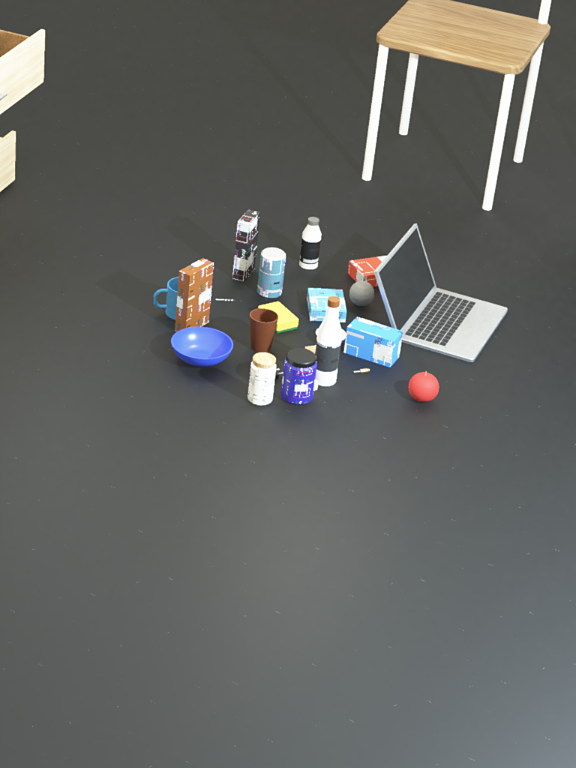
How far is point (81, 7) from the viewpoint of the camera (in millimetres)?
6526

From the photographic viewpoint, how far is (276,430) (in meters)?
4.36

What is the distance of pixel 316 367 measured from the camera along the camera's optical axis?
4530 millimetres

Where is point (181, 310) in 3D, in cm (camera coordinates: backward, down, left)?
(-465.6, -18.7, 26.9)

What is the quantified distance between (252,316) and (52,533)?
952 millimetres

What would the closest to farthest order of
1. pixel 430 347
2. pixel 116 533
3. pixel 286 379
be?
pixel 116 533 → pixel 286 379 → pixel 430 347

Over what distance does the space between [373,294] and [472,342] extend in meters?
0.30

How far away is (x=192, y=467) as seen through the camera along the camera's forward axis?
4.20m

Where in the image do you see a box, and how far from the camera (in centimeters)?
(194, 295), 464.5 centimeters

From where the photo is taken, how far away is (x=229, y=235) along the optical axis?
517.0cm

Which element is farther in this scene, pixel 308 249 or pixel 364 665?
pixel 308 249

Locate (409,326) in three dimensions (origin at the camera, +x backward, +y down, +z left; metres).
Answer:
(-4.812, -0.150, -0.317)

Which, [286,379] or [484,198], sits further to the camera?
[484,198]

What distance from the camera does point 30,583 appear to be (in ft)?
12.43

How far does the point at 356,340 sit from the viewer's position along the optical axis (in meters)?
4.66

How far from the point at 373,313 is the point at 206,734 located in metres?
1.69

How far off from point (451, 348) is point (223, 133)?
136.9cm

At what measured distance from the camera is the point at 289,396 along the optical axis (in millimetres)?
4447
